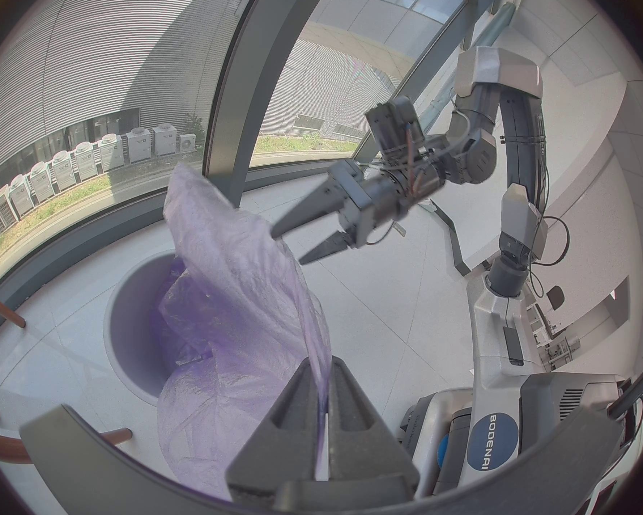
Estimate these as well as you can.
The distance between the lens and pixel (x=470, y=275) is 163.6 cm.
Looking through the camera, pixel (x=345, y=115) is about 104.7 cm away.
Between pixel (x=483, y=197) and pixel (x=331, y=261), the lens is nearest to pixel (x=331, y=261).
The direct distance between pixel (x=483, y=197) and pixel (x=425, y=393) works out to 243.5 cm.
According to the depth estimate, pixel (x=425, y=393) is 56.4 cm from the camera.
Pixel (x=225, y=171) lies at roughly 53.5 cm from the camera.
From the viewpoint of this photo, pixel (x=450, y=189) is 216.9 cm away.
